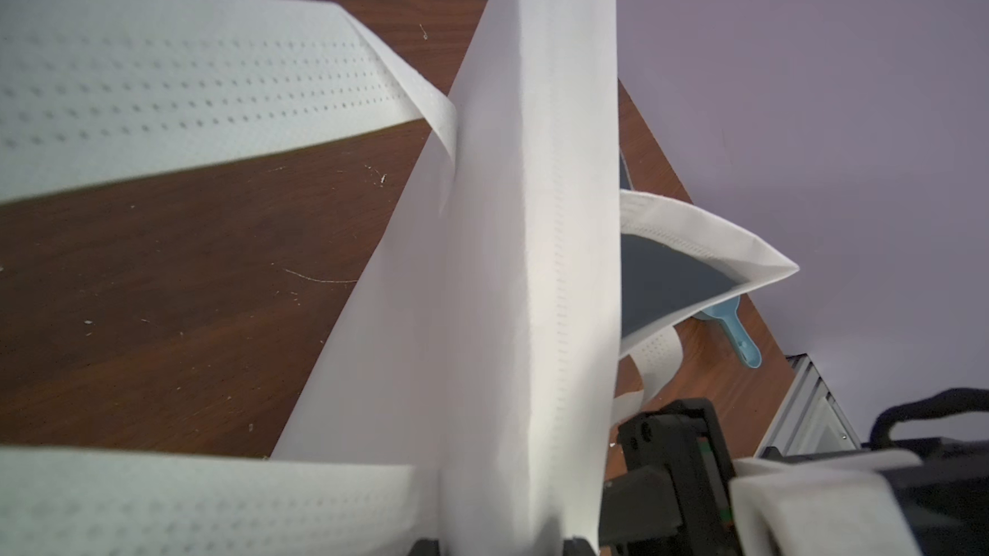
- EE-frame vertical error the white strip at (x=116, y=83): 9 centimeters up
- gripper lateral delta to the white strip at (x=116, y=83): 6 centimeters to the left
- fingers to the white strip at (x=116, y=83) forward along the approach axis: 1 centimeter
